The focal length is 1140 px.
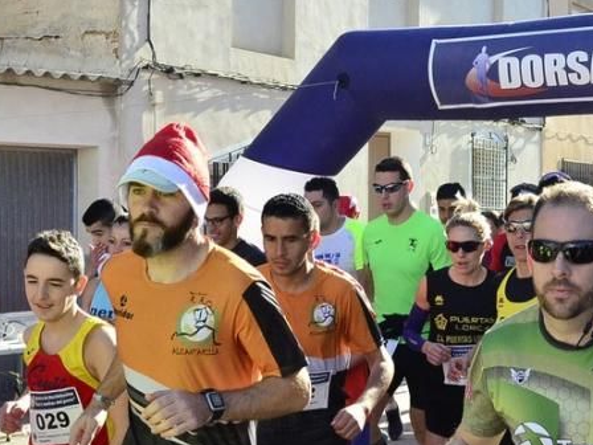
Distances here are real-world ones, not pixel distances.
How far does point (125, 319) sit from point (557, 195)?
1.66 meters

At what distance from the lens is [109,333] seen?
5054 mm

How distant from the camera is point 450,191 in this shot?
9.78 metres

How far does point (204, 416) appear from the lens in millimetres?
3740

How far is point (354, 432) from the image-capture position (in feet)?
15.3

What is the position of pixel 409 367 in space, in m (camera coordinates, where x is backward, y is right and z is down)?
(-7.04, 0.70, 0.90)

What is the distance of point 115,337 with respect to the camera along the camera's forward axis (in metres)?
4.56

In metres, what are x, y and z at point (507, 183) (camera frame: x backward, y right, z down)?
(-21.31, 3.99, -0.74)

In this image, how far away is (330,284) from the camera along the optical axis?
5627 millimetres

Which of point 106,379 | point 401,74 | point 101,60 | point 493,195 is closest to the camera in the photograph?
point 106,379

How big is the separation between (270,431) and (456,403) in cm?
181

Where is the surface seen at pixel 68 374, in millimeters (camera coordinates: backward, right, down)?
(-5035, -991, 660)

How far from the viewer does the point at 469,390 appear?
3.47m

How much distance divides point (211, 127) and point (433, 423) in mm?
8288

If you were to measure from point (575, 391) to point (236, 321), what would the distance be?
1.31 meters

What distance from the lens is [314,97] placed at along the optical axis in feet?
25.2

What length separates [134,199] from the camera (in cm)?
407

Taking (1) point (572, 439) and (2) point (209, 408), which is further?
(2) point (209, 408)

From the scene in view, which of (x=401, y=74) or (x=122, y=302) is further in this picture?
(x=401, y=74)

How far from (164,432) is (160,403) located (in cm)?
10

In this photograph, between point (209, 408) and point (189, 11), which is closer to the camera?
point (209, 408)

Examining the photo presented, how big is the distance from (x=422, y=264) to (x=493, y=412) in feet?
15.5

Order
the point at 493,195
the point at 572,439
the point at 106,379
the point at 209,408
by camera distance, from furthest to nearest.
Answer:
the point at 493,195, the point at 106,379, the point at 209,408, the point at 572,439
